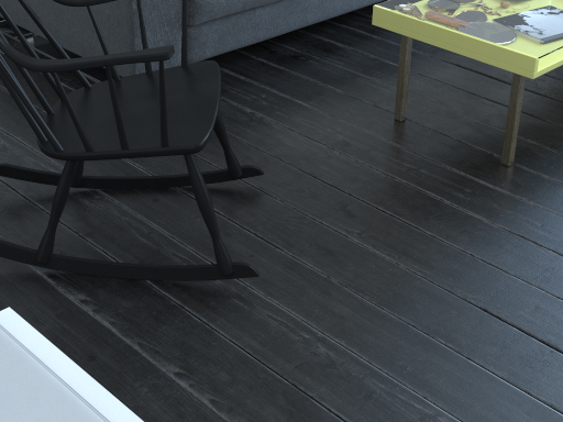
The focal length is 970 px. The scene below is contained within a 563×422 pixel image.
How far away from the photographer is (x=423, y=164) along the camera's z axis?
2.99 metres

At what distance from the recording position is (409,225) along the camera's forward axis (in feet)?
8.80

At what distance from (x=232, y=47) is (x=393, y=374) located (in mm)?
1722

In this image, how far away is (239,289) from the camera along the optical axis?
7.92 feet

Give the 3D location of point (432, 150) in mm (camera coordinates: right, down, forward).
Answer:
(479, -195, 3072)

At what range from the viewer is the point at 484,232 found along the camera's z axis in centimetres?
266

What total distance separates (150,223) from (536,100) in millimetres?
1531

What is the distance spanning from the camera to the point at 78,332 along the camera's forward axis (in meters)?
2.26

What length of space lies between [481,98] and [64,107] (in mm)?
1571

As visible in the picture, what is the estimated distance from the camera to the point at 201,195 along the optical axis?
90.8 inches

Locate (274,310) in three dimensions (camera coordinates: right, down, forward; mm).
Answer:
(-17, 234, 2343)

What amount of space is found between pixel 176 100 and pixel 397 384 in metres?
0.89

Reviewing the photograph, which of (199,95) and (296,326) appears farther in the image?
(199,95)

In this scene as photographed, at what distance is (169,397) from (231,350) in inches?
7.8

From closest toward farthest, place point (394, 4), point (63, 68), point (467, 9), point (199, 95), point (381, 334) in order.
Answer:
point (63, 68)
point (381, 334)
point (199, 95)
point (467, 9)
point (394, 4)

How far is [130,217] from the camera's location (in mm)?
2687

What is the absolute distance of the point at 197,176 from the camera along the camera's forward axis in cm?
229

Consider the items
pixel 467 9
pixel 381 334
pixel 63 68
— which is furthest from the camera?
pixel 467 9

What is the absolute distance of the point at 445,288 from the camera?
2.44 m

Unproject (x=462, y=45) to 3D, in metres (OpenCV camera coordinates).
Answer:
(0.54, -0.49, 2.86)

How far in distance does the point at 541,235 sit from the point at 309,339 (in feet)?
2.59

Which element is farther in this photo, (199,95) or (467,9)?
(467,9)

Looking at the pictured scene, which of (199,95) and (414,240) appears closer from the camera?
(199,95)
